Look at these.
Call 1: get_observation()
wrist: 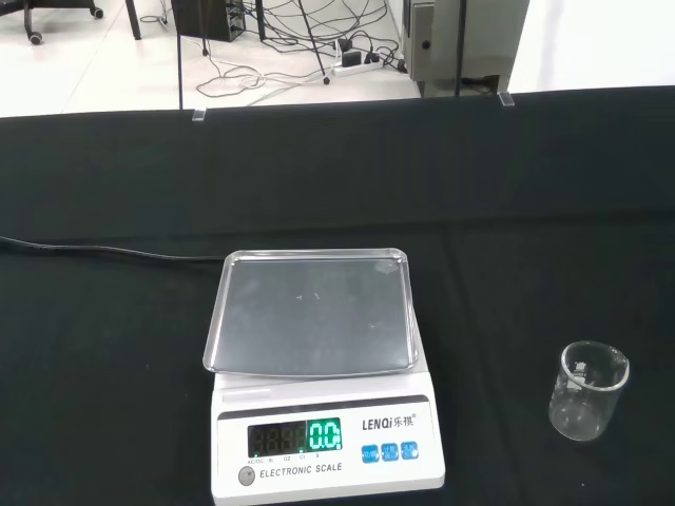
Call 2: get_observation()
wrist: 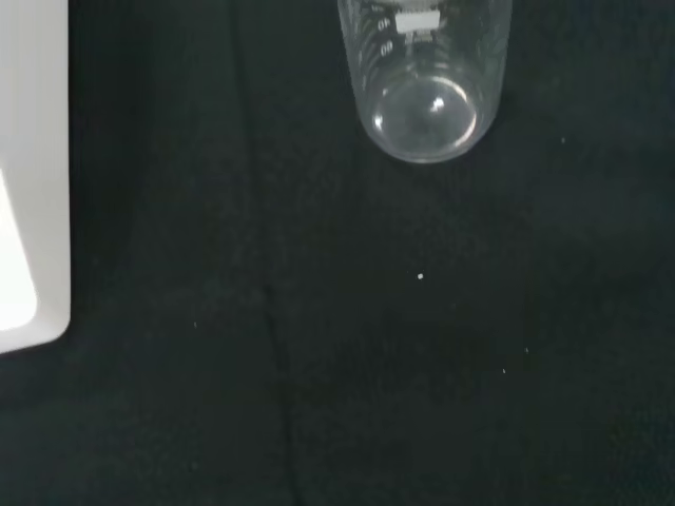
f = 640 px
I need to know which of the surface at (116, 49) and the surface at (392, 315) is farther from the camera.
The surface at (116, 49)
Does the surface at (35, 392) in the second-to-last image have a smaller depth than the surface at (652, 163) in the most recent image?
No
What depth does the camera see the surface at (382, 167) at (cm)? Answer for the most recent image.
22.3 cm
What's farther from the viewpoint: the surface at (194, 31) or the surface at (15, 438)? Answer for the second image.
The surface at (194, 31)
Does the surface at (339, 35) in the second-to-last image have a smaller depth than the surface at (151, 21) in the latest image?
No
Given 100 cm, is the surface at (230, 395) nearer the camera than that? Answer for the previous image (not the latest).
Yes
